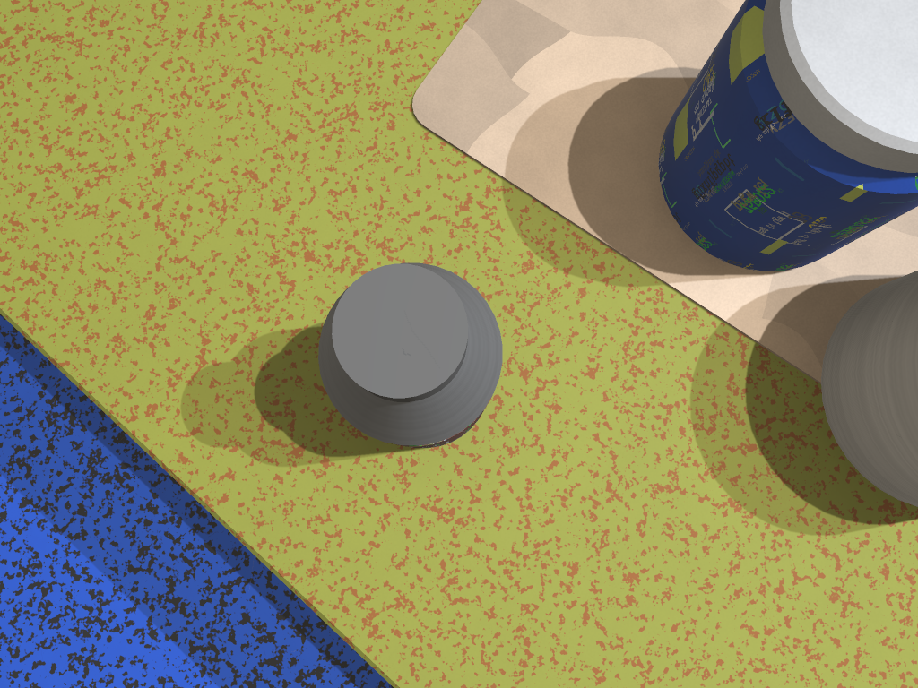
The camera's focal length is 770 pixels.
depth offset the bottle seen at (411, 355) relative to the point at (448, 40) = -142mm
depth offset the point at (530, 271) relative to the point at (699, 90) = 50mm
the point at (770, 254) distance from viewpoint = 267mm
